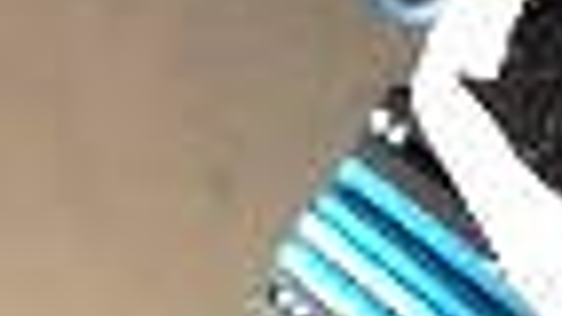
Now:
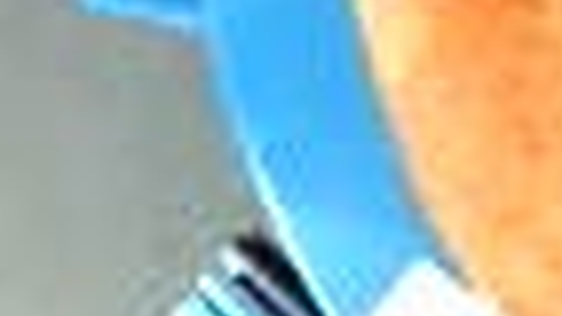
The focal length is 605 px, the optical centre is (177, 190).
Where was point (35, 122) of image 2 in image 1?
[58, 54]
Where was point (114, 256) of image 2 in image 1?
[163, 194]
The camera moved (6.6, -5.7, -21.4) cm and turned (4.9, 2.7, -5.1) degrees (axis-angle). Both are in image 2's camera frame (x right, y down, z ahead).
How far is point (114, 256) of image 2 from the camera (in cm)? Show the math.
Match in image 1: (163, 194)
Lens distortion: small
Without the rotation = (163, 194) rotated by (-4.9, -2.7, 5.1) degrees = (132, 243)
Shift in x = 132 - 114 = 18 px
Pixels from centre = 132 - 177 = -45 px
Depth = (focal length · move right - pixels from centre · move ahead) / shift = (605 · 6.6 - (-45) · (-21.4)) / 18 = (3993 - 963) / 18 = 3030 / 18 = 168.3 cm
